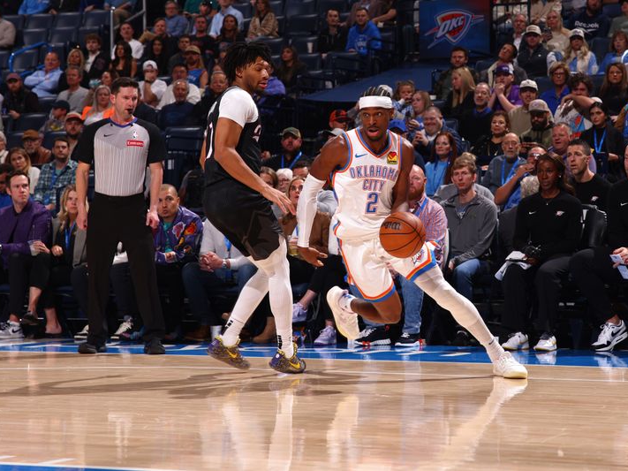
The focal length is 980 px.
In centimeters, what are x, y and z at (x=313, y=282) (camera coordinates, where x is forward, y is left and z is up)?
(909, 1, -43)

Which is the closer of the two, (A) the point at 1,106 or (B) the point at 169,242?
(B) the point at 169,242

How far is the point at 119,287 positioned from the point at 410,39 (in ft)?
23.8

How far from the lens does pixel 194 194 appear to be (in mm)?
11166

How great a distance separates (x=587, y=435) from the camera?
4063 millimetres

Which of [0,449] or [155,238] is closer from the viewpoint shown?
[0,449]

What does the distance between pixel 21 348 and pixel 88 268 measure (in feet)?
4.46

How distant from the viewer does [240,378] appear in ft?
20.2

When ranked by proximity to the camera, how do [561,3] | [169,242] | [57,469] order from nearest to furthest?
1. [57,469]
2. [169,242]
3. [561,3]

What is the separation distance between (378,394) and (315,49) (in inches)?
411

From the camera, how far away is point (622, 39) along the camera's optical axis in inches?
449

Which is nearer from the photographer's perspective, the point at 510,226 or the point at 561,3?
the point at 510,226

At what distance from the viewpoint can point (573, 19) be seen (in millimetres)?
13445

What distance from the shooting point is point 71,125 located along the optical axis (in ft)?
39.5

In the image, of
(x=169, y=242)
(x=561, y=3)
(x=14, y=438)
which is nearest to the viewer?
(x=14, y=438)

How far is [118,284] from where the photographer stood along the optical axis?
9.61m

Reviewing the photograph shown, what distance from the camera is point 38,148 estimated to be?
12845 mm

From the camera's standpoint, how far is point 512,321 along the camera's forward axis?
8.15 meters

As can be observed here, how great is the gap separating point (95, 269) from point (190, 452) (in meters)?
4.28

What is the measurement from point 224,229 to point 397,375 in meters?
1.45

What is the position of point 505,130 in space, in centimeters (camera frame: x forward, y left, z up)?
(1037, -203, 111)

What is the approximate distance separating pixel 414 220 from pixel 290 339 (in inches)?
47.8

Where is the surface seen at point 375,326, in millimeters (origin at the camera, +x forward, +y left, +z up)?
(8801, -554, -815)
